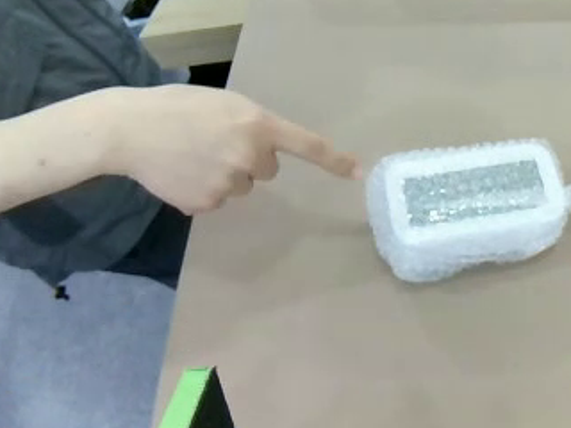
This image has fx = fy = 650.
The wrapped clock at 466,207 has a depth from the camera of 47 cm.
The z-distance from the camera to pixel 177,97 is 43 cm.
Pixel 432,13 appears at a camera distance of 64 cm.
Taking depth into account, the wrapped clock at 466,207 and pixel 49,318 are 162 cm apart.
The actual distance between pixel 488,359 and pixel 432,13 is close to 36 cm.
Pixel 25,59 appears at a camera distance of 59 cm.
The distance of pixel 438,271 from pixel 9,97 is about 42 cm.
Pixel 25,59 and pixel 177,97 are 25 cm apart.
